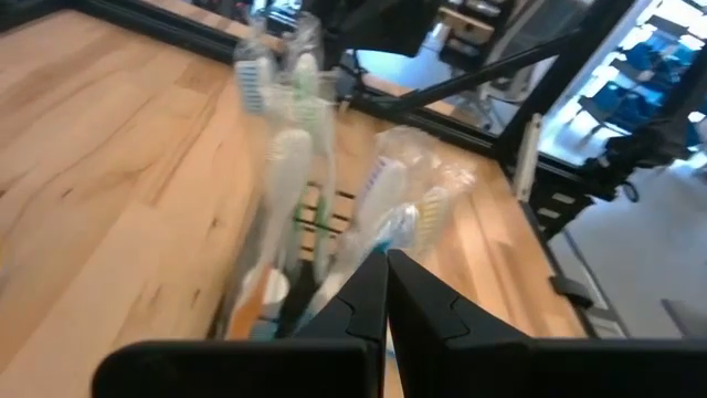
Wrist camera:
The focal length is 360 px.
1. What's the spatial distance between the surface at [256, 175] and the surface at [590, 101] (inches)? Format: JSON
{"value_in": 177.6}
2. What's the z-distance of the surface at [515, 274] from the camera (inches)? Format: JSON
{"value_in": 17.3}
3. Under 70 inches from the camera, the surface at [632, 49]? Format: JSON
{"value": false}
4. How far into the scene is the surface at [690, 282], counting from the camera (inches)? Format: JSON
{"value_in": 96.1}
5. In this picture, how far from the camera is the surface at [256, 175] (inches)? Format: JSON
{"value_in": 15.6}
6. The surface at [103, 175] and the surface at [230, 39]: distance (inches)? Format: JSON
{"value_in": 14.1}
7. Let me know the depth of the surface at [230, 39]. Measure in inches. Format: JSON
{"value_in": 22.9}
